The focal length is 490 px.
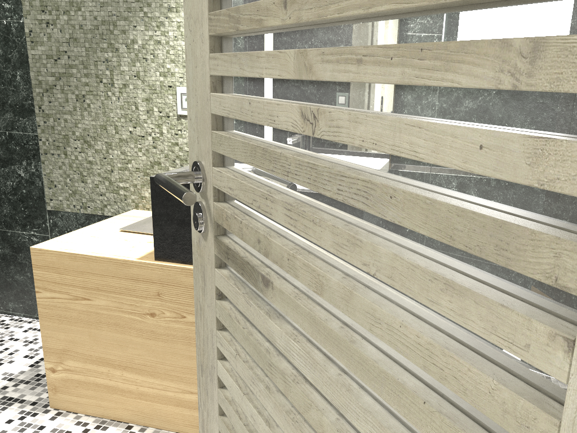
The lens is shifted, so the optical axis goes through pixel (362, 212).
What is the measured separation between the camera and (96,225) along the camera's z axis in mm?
2237

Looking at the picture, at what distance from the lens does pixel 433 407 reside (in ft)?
1.52

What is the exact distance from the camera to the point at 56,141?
8.32 ft

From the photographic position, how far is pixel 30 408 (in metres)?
2.11

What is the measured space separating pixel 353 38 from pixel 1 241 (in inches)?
119

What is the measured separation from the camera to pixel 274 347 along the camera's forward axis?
0.80 metres

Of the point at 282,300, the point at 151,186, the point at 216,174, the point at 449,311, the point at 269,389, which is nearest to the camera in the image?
the point at 449,311

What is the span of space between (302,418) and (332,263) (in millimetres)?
273

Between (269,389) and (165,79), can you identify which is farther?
(165,79)

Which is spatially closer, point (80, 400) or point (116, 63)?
point (80, 400)

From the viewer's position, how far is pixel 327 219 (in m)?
0.59

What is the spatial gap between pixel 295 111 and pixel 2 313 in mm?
3119

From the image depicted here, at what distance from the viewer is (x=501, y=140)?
37 centimetres

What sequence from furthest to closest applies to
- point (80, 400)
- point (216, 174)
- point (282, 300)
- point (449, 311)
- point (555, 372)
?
point (80, 400) → point (216, 174) → point (282, 300) → point (449, 311) → point (555, 372)

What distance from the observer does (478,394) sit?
412mm

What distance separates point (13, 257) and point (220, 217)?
2548 mm

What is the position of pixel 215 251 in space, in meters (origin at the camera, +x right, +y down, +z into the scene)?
(-0.28, 0.07, 0.93)

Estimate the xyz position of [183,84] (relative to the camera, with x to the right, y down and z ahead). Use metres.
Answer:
(-0.84, -0.61, 2.32)

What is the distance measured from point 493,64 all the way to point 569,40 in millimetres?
62

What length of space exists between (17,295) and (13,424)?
3.52 ft

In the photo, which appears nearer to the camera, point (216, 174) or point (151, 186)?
point (216, 174)

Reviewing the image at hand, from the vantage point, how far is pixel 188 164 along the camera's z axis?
7.93ft

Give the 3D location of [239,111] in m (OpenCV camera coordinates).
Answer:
(-0.19, -0.16, 0.77)
